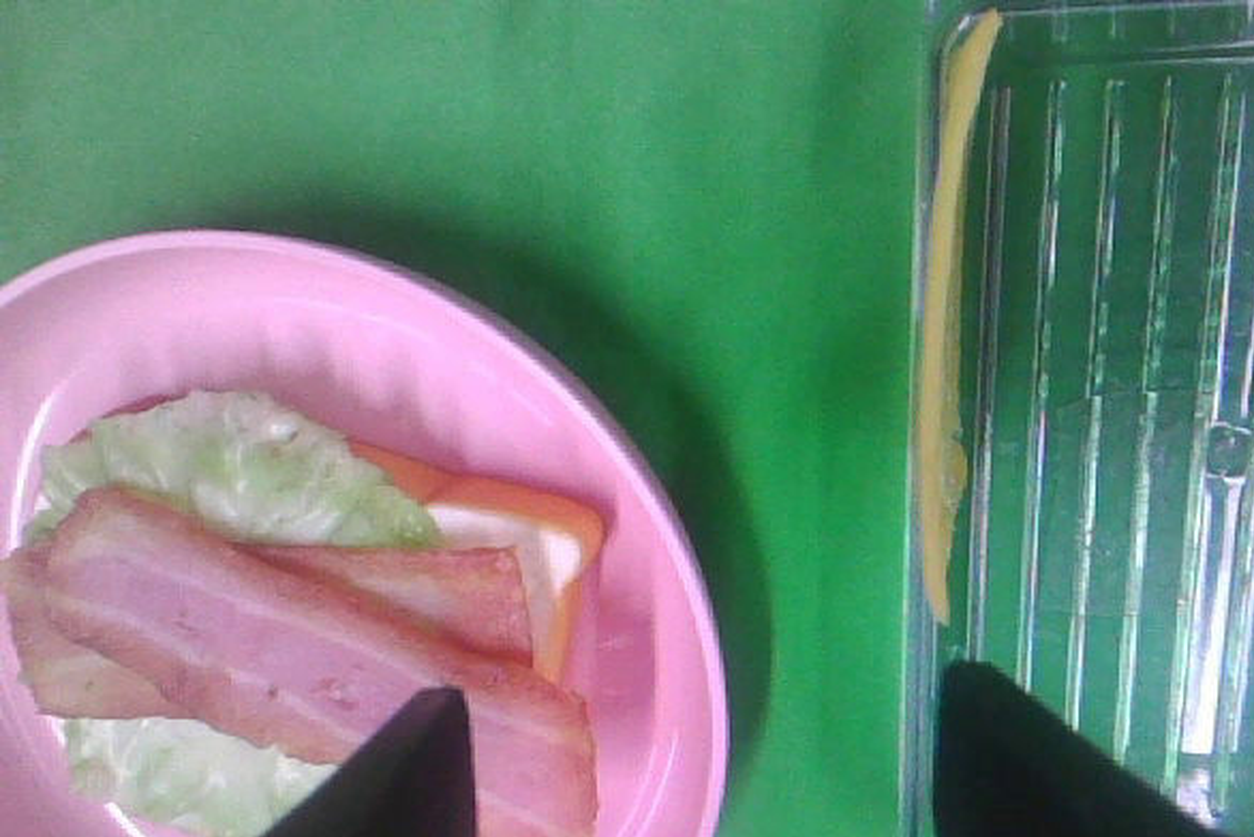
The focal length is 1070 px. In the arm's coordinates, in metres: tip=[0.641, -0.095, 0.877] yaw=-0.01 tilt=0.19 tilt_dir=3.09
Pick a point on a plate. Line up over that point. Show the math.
Plate: pixel (369, 347)
Spot straight below the gripper: (783, 410)
Offset right in the image ≈ -0.097 m
Offset up in the image ≈ 0.011 m
Image right, in the arm's axes = (cos(yaw), sin(yaw)) = (cos(-0.01), sin(-0.01)) = (1.000, -0.010)
Image up, in the arm's axes = (-sin(yaw), cos(yaw)) = (0.010, 1.000)
Move = offset right · image right + offset up · image up = -0.097 · (1.000, -0.010) + 0.011 · (0.010, 1.000) = (-0.097, 0.012) m
New position = tip + move = (0.641, -0.095) + (-0.097, 0.012) = (0.544, -0.083) m
Length of the move = √((-0.097)² + 0.012²) = 0.098 m
Lined up before the move (within 0.02 m)? 0.098 ≥ 0.02, so no
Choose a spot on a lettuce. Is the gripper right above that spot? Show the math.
Lettuce: pixel (236, 459)
Spot straight below the gripper: (783, 410)
Offset right in the image ≈ -0.124 m
Offset up in the image ≈ -0.013 m
Image right, in the arm's axes = (cos(yaw), sin(yaw)) = (cos(-0.01), sin(-0.01)) = (1.000, -0.010)
Image up, in the arm's axes = (-sin(yaw), cos(yaw)) = (0.010, 1.000)
Move = offset right · image right + offset up · image up = -0.124 · (1.000, -0.010) + (-0.013) · (0.010, 1.000) = (-0.124, -0.012) m
New position = tip + move = (0.641, -0.095) + (-0.124, -0.012) = (0.517, -0.107) m
Length of the move = √((-0.124)² + (-0.012)²) = 0.125 m
Lined up (within 0.02 m)? 0.125 ≥ 0.02, so no
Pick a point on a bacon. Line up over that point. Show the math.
Bacon: pixel (292, 662)
Spot straight below the gripper: (783, 410)
Offset right in the image ≈ -0.107 m
Offset up in the image ≈ -0.056 m
Image right, in the arm's axes = (cos(yaw), sin(yaw)) = (cos(-0.01), sin(-0.01)) = (1.000, -0.010)
Image up, in the arm's axes = (-sin(yaw), cos(yaw)) = (0.010, 1.000)
Move = offset right · image right + offset up · image up = -0.107 · (1.000, -0.010) + (-0.056) · (0.010, 1.000) = (-0.108, -0.055) m
New position = tip + move = (0.641, -0.095) + (-0.108, -0.055) = (0.533, -0.150) m
Length of the move = √((-0.108)² + (-0.055)²) = 0.121 m
Lined up before the move (within 0.02 m)? 0.121 ≥ 0.02, so no
